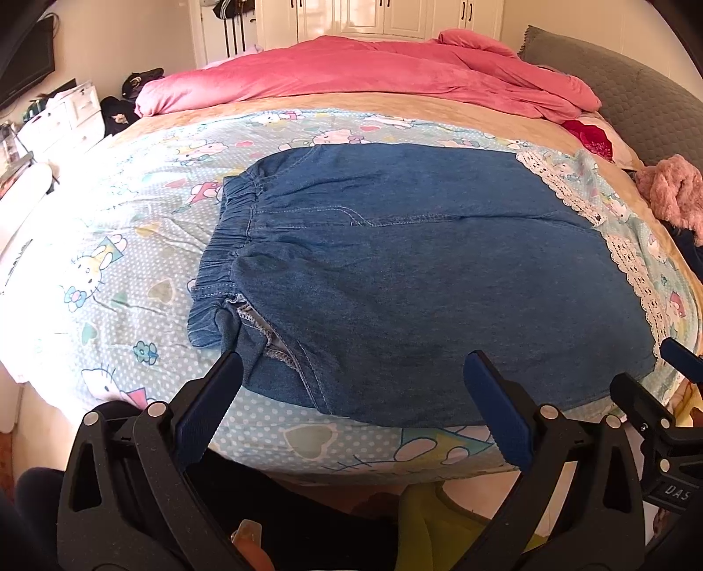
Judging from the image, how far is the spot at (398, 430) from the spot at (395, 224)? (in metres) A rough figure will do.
About 0.17 m
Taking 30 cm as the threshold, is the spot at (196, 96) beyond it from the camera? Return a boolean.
True
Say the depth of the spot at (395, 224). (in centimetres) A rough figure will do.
About 23 cm
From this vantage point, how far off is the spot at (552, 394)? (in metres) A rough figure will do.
About 0.14 m
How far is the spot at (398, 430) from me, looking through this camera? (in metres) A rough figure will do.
About 0.15 m
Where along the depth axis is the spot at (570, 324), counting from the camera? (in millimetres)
About 168 mm
